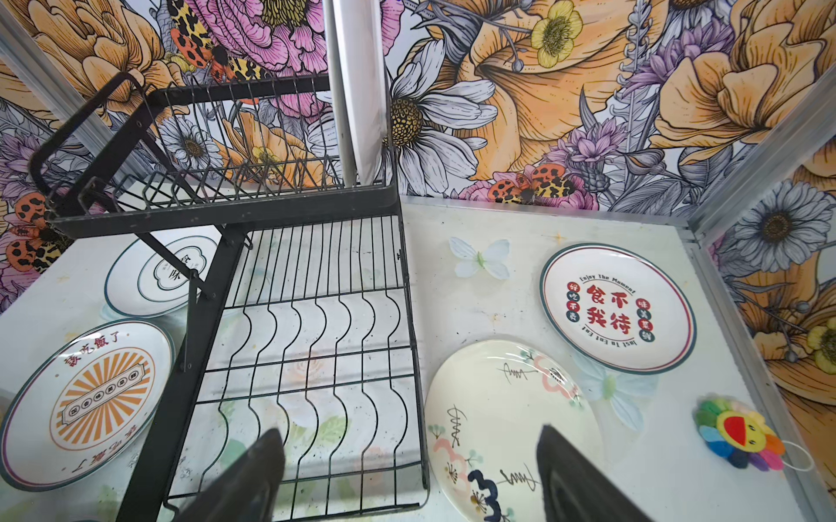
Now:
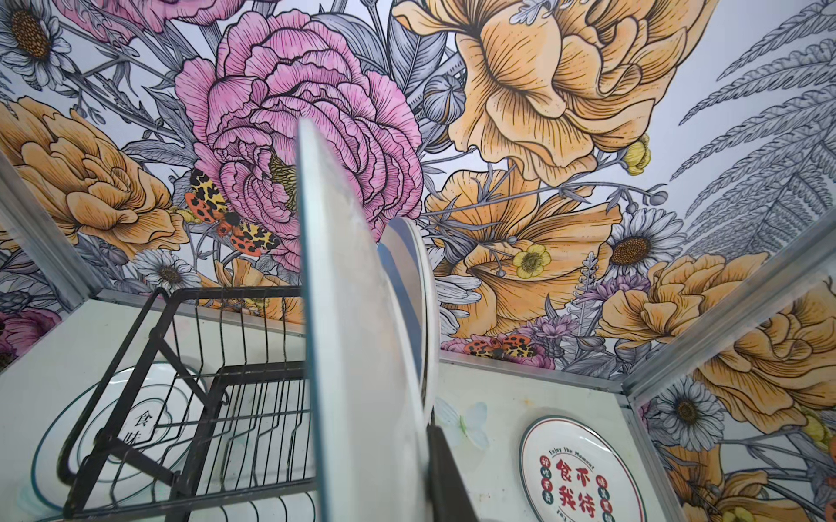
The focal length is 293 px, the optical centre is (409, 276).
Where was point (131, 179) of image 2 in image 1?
[120, 24]
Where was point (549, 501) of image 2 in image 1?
[574, 320]
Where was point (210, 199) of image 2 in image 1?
[193, 31]
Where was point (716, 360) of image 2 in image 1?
[833, 143]
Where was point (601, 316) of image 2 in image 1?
[659, 113]
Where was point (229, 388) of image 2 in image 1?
[250, 233]
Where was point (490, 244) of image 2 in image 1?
[499, 17]
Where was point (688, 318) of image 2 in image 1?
[795, 90]
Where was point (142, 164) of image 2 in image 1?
[124, 1]
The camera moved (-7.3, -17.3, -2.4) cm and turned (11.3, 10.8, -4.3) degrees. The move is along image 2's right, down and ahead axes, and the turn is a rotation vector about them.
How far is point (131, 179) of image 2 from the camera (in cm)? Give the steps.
Match in image 1: (120, 24)
Lens distortion: small, but non-square pixels can throw off triangulation
Depth by eye ≈ 46.0 cm
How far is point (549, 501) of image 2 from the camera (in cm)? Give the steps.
Match in image 1: (574, 320)
Lens distortion: small, but non-square pixels can throw off triangulation
Depth by eye ≈ 46.1 cm
